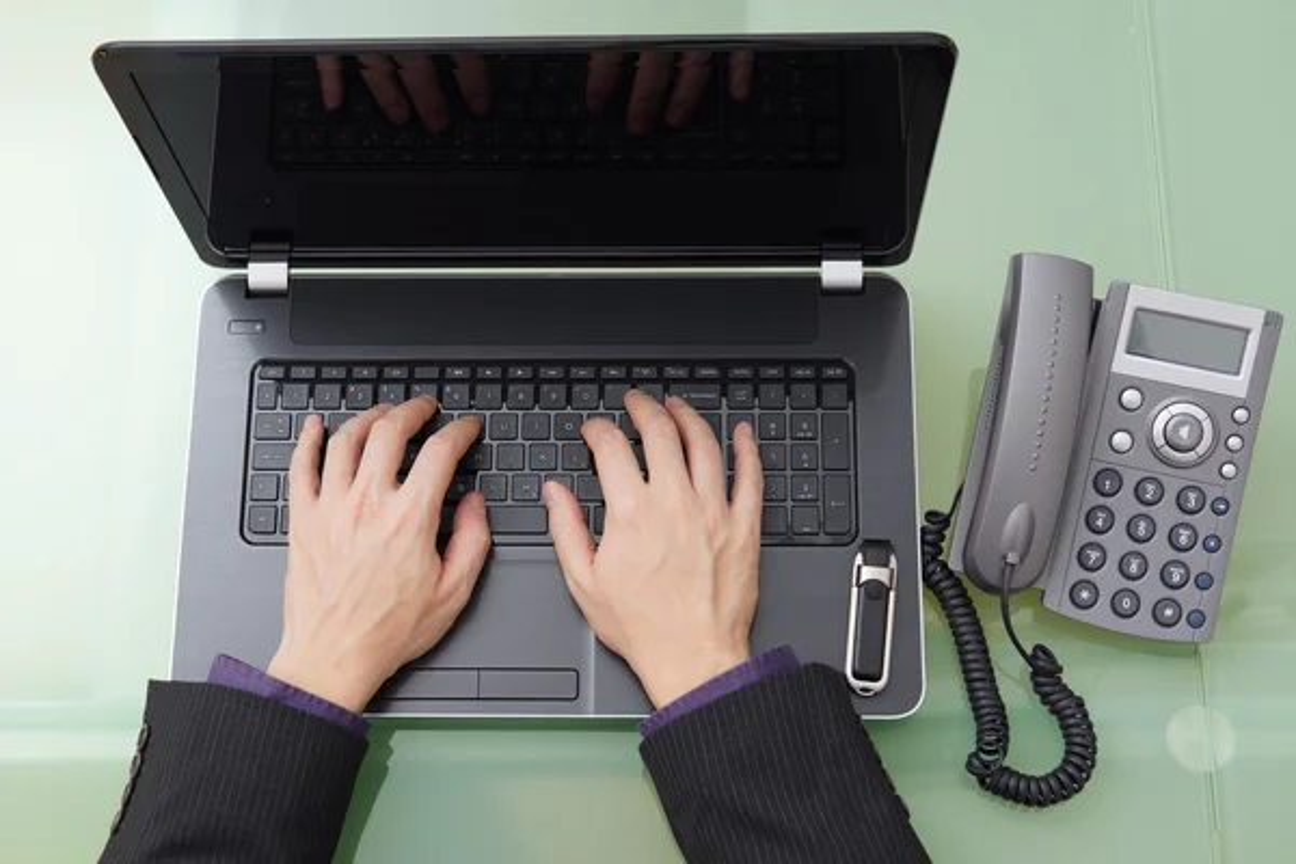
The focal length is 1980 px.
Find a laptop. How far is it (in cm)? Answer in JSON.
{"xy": [554, 314], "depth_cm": 113.5}
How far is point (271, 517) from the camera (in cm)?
110.3
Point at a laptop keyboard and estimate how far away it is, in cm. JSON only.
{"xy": [558, 443], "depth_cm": 110.9}
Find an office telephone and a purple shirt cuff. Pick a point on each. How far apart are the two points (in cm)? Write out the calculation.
Office telephone: pixel (1096, 484), depth ≈ 109.7 cm
Purple shirt cuff: pixel (284, 694), depth ≈ 102.4 cm
Difference across the image ≈ 44.9 cm
Depth difference = 109.7 − 102.4 = 7.3 cm
Distance = √(difference across the image² + depth difference²) = √(44.9² + 7.3²) = 45.5 cm
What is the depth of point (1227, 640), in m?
1.115
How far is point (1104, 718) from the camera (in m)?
1.095
